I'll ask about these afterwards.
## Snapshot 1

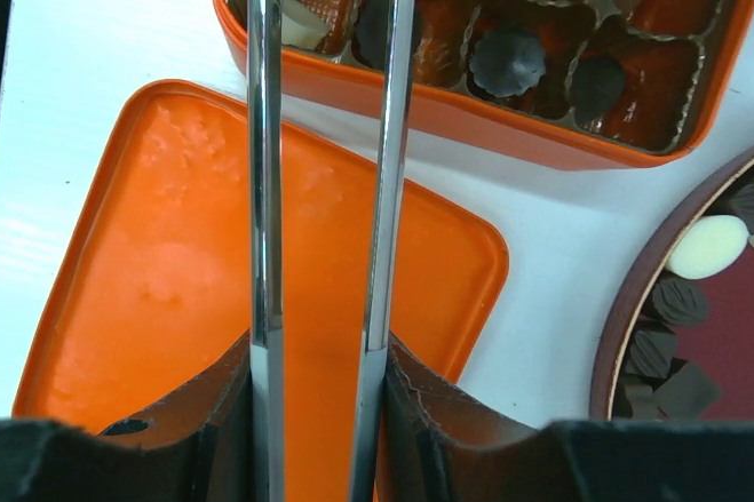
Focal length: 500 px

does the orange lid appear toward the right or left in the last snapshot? left
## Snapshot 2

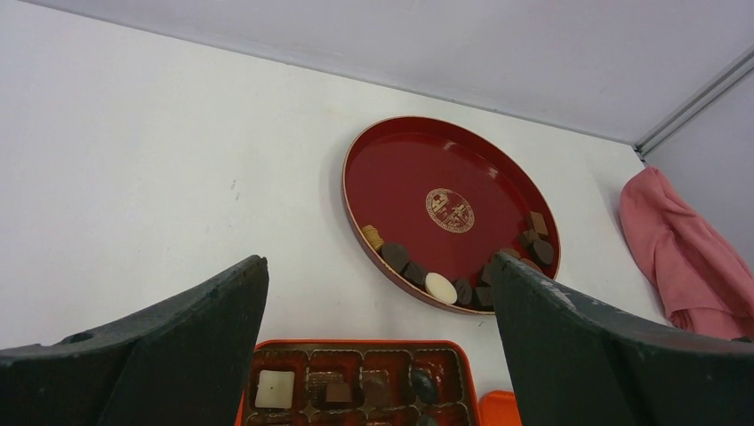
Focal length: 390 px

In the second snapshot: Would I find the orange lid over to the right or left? right
